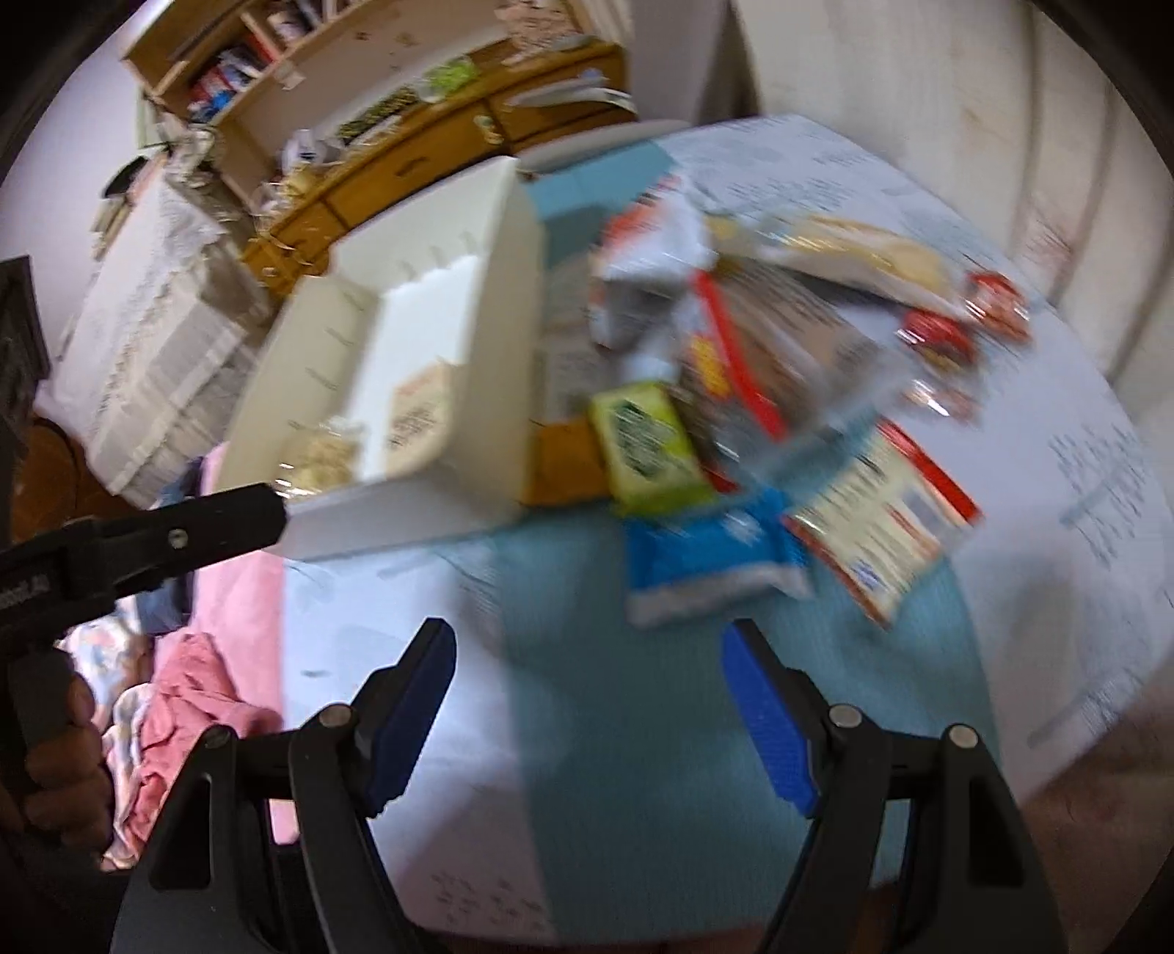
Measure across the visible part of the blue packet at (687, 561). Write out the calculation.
Actual size ≈ 7.9 cm
Edges: (626, 574), (798, 540)
Size in pixels = √((798 − 626)² + (574 − 540)²) = 175 px
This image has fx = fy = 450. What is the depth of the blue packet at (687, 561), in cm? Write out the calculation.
Depth = focal length × actual size ÷ size in pixels = 450 × 7.9 ÷ 175 = 20.3 cm
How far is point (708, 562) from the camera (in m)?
0.187
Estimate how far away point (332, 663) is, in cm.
25.8
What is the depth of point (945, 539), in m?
0.167
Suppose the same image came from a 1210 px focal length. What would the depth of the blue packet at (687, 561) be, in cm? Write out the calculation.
Depth = focal length × actual size ÷ size in pixels = 1210 × 7.9 ÷ 175 = 54.6 cm
